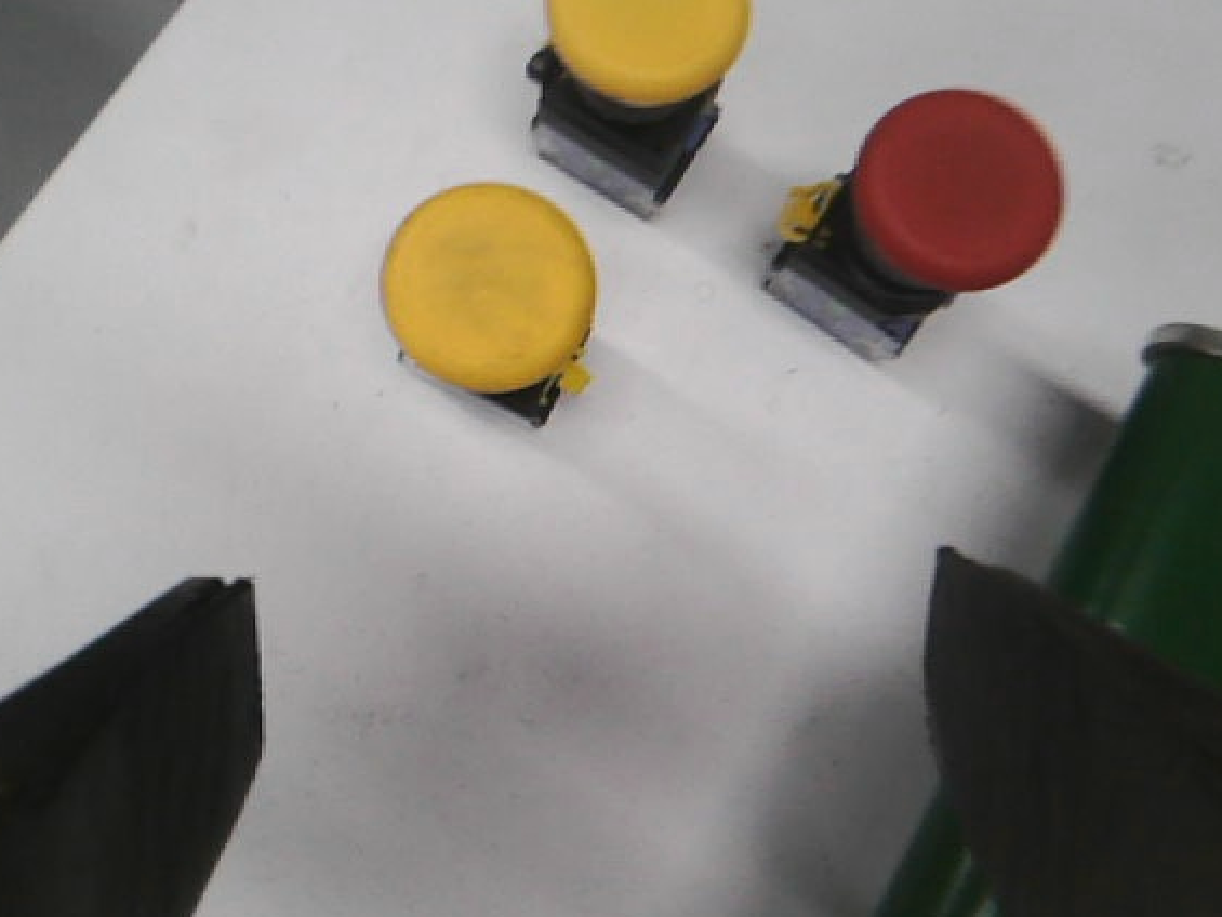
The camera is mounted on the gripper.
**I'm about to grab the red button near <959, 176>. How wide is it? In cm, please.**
3.7

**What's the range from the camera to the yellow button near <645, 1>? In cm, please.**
19.6

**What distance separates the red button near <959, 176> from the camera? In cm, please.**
19.4

